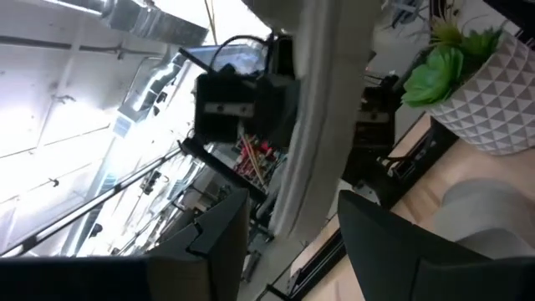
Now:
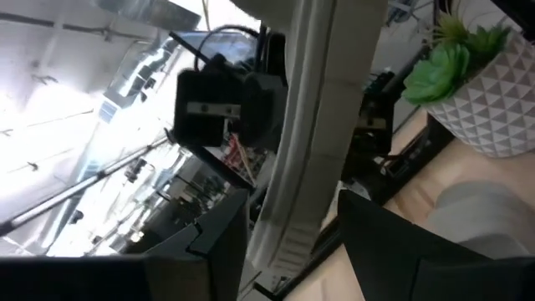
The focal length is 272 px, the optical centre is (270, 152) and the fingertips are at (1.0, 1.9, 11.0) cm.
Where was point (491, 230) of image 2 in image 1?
[493, 225]
